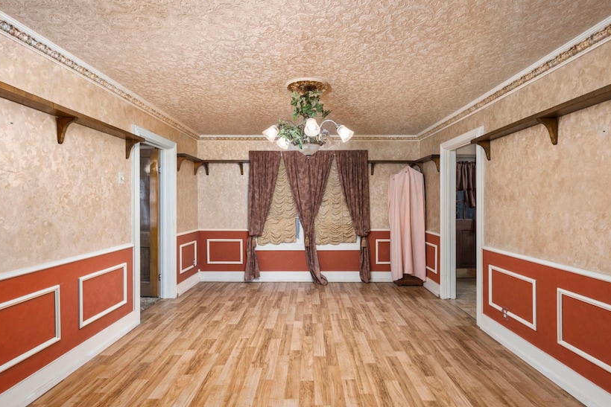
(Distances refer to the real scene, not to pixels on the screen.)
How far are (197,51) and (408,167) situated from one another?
156 inches

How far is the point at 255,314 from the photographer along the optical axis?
165 inches

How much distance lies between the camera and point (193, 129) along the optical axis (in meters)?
5.47

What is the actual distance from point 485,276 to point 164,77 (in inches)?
158

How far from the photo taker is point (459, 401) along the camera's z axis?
2.31 meters

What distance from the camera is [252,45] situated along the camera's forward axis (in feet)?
8.12

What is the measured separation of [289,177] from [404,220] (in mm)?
2138

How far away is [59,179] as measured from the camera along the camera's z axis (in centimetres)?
266

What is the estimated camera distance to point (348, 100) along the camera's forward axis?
12.5ft

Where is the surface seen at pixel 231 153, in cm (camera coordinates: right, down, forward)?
(-133, -90, 588)

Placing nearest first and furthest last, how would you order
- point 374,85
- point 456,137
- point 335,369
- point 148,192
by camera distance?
point 335,369 < point 374,85 < point 456,137 < point 148,192

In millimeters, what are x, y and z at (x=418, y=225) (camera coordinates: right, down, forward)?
(1920, 364, 5482)

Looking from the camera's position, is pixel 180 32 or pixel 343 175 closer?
pixel 180 32

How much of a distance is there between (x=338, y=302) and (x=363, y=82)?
3.02 meters

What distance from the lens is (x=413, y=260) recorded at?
18.4 ft

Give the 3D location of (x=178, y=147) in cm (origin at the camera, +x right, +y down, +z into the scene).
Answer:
(-197, -87, 507)

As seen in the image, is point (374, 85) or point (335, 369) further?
point (374, 85)

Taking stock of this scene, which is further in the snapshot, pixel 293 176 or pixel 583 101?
pixel 293 176

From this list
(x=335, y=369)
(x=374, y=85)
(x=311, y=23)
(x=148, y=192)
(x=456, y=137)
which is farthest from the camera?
(x=148, y=192)

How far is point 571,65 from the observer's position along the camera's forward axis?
244 cm

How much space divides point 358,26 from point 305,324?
313cm

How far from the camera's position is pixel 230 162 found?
5837 mm

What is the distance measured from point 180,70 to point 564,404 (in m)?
4.03
